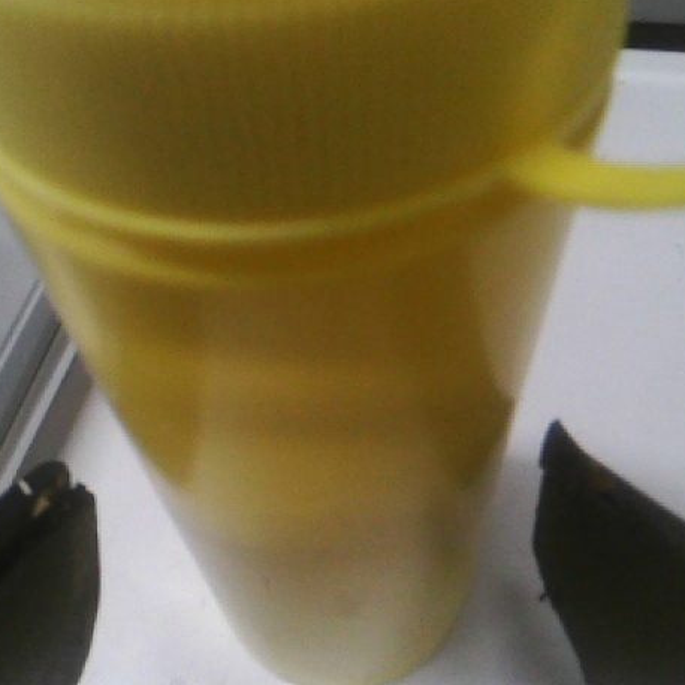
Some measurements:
How far would the fingers have to move in a straight line to touch the cup seen at (289, 187)? 6.9 cm
